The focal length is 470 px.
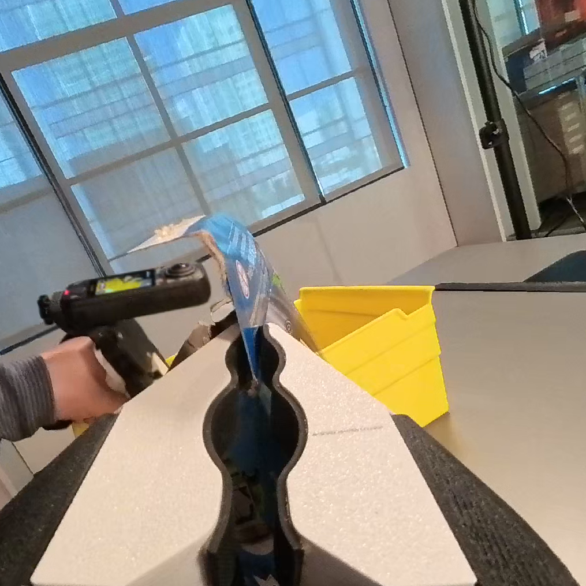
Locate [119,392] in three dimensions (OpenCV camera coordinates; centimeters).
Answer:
(-14.1, 8.3, 35.7)

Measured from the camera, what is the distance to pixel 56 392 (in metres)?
0.343

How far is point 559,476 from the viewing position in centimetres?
26.2

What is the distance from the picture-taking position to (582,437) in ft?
0.943

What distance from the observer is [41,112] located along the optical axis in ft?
8.789

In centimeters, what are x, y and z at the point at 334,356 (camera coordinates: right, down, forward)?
(2.5, 4.5, 30.2)

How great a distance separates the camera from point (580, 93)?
10.882 feet

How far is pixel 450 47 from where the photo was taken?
10.604 feet

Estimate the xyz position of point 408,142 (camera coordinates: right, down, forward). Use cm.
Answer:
(78.9, -100.3, 359.6)

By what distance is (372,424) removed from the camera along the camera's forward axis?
92 mm

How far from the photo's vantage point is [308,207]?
3361mm

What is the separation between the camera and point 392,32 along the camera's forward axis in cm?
353.2
